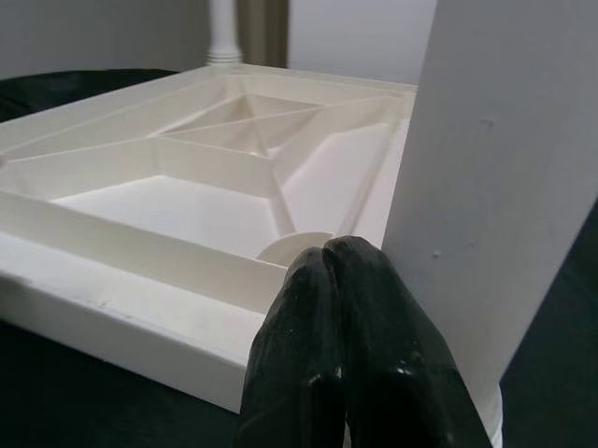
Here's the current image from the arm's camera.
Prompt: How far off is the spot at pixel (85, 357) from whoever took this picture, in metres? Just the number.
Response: 0.147

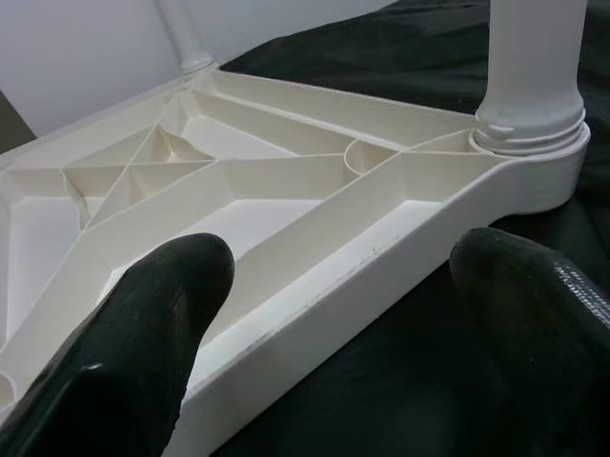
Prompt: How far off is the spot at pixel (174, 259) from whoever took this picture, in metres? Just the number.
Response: 0.079

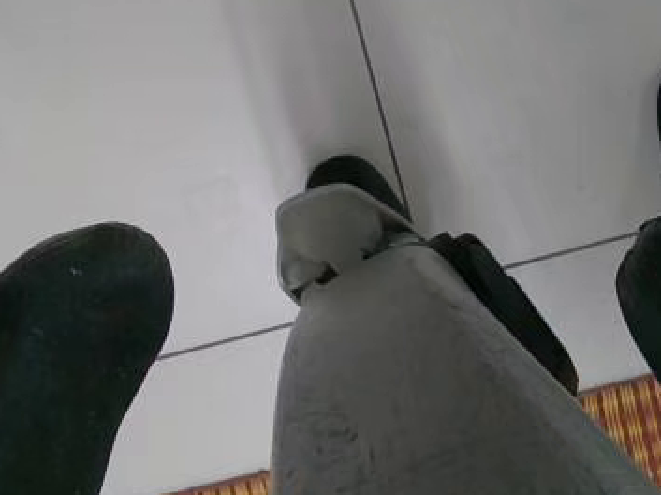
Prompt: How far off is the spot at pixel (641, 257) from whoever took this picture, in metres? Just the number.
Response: 0.100

